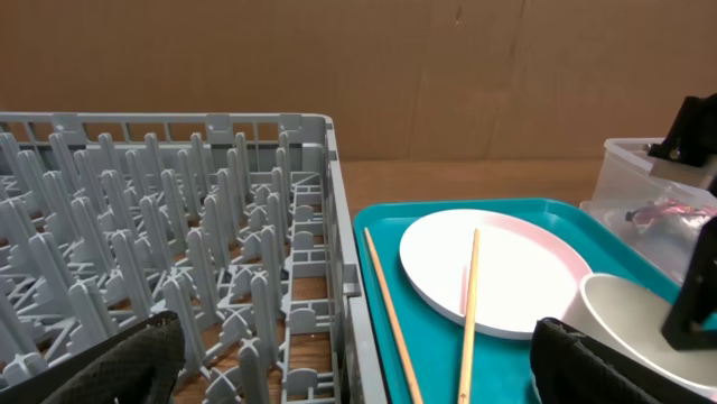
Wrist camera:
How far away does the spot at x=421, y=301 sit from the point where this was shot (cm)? 33.7 centimetres.
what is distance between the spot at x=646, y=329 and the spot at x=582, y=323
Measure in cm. 5.8 centimetres.
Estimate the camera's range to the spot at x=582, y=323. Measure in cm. 21.2 centimetres.
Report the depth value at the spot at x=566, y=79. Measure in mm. 599 millimetres.
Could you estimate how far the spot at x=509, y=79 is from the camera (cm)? 58.8 centimetres.
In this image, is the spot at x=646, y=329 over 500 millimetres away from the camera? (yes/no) No.
